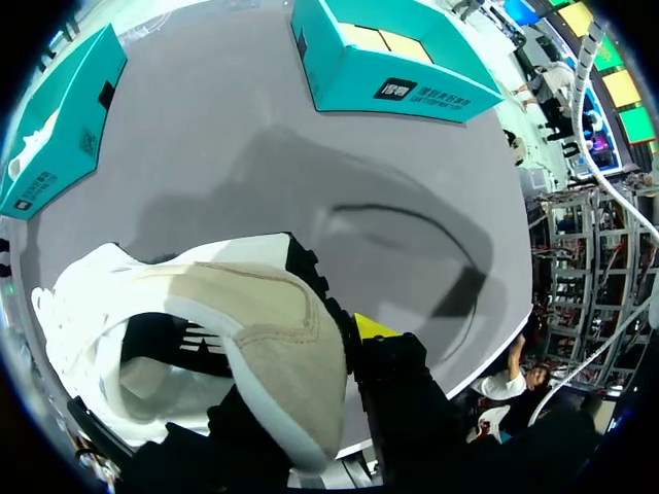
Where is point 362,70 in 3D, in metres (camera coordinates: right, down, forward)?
(0.036, -0.208, 0.213)

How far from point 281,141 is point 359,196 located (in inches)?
5.42

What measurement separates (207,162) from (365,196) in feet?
0.76

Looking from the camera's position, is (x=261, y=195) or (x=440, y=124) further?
(x=440, y=124)

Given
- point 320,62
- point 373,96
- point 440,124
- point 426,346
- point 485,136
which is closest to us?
point 320,62

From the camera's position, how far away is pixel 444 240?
1.166ft

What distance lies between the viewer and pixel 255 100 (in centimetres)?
27.3

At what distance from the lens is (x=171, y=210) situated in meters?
0.23

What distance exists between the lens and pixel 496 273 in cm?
41.1

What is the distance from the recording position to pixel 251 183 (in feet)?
0.88

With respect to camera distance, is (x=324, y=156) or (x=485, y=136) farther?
(x=485, y=136)

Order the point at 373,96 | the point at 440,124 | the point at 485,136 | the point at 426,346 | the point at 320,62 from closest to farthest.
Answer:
the point at 320,62 → the point at 373,96 → the point at 426,346 → the point at 440,124 → the point at 485,136

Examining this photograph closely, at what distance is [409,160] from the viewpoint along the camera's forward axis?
0.34m

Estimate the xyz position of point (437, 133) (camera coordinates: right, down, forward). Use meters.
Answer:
(0.208, -0.210, 0.371)

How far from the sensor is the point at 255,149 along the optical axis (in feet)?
0.89

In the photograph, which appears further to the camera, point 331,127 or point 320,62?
point 331,127

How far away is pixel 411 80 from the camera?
24.1 cm

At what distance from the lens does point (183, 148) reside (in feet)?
0.79

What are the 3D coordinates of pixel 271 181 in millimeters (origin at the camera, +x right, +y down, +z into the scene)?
(-83, -73, 276)

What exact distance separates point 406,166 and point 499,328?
494mm

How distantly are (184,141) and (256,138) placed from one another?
0.11 m

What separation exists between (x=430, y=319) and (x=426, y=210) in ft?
0.63

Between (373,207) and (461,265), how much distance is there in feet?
0.72
